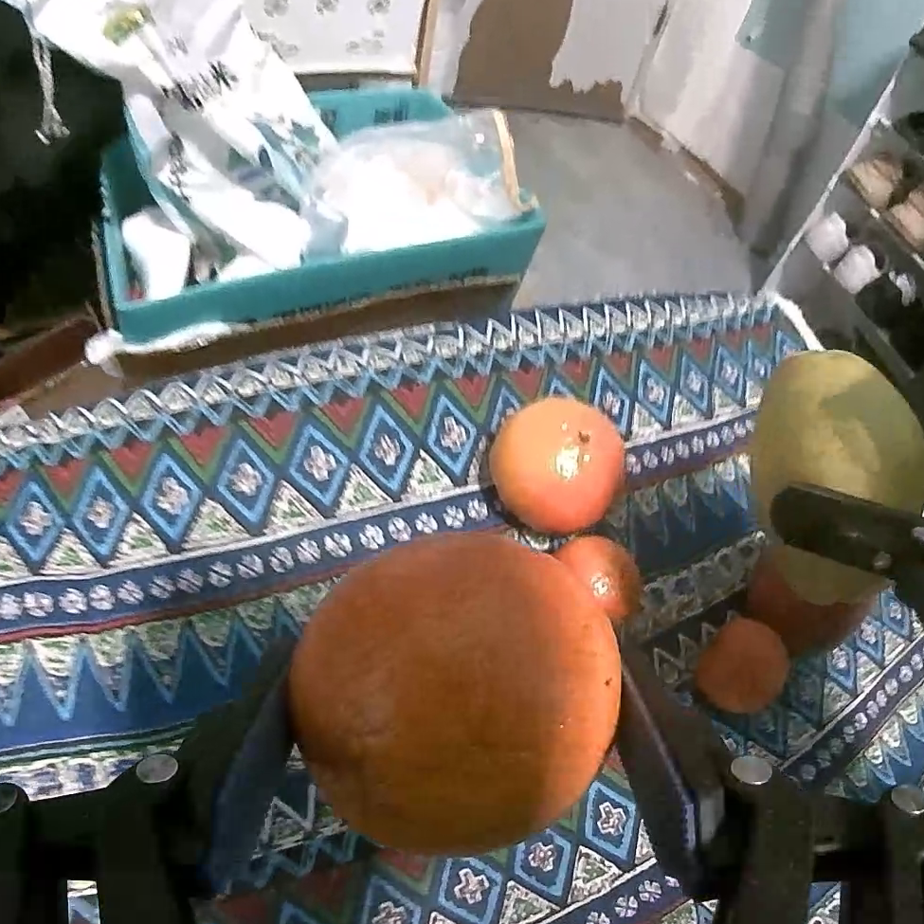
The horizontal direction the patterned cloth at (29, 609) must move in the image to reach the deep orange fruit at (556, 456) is right.
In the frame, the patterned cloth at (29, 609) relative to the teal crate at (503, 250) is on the left.
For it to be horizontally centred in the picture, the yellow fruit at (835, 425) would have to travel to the left.
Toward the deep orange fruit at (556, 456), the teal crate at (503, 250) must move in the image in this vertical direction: down.
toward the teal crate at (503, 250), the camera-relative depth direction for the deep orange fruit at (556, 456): farther
